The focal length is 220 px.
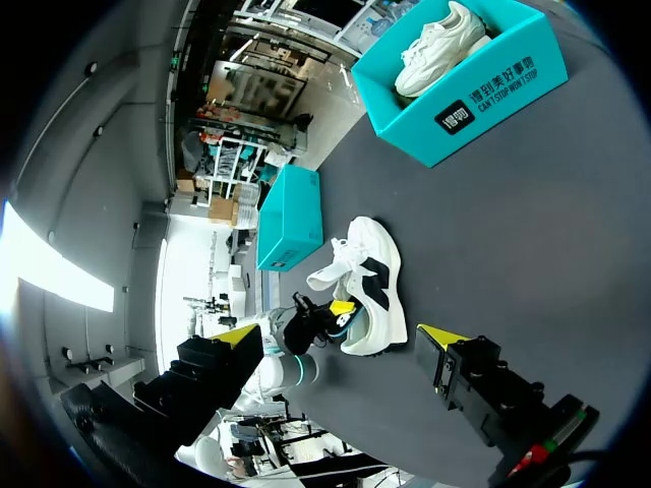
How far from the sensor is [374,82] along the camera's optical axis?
1.355ft

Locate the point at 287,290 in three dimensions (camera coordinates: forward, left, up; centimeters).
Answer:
(94.3, 23.8, -18.1)

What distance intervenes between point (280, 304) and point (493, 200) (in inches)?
38.96

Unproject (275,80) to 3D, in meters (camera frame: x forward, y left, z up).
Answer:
(3.724, 1.530, 4.034)

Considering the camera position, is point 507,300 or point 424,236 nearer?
point 507,300

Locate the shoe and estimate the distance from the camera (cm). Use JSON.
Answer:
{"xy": [374, 284], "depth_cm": 38.6}

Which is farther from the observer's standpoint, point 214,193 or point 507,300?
point 214,193

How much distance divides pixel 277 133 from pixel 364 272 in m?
3.40

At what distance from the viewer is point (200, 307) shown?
1506mm

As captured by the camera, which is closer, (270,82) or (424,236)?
(424,236)

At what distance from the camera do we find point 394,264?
1.336ft

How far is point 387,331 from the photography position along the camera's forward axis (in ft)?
1.18

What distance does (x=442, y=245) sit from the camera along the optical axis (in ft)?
1.10

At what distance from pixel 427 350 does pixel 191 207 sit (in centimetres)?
561.3

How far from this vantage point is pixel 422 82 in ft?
1.03

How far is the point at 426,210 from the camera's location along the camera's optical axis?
37.0 centimetres

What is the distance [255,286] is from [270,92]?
4.87 m

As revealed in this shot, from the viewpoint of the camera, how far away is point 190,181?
3734 mm
